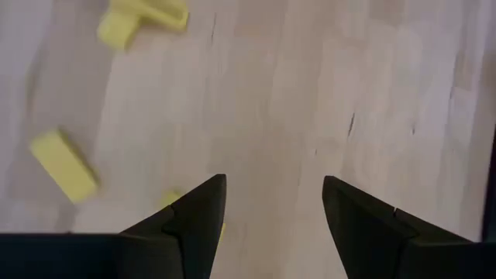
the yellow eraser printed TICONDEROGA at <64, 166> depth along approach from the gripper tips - 78 millimetres.
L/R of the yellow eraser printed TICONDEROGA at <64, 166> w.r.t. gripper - Left.
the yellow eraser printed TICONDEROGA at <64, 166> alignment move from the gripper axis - Left: 155 millimetres / down: 28 millimetres.
